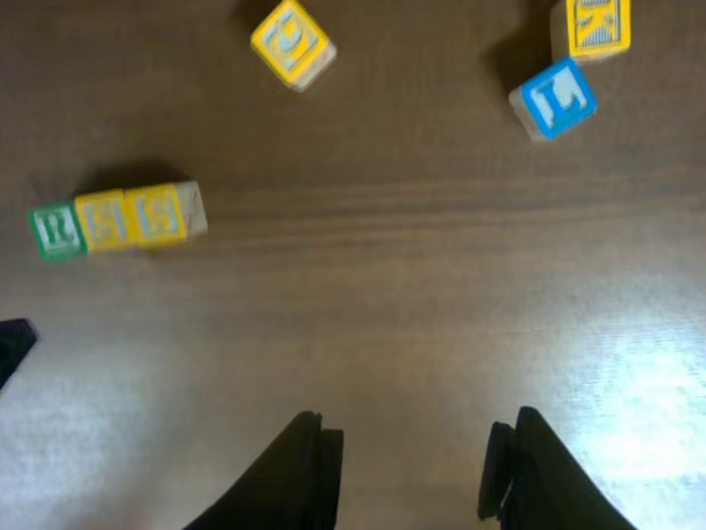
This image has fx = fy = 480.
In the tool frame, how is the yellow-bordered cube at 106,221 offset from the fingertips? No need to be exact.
left 0.16 meters; down 0.02 meters; forward 0.19 meters
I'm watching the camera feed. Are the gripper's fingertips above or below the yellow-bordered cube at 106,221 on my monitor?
below
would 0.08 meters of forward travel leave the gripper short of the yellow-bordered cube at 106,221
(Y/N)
Y
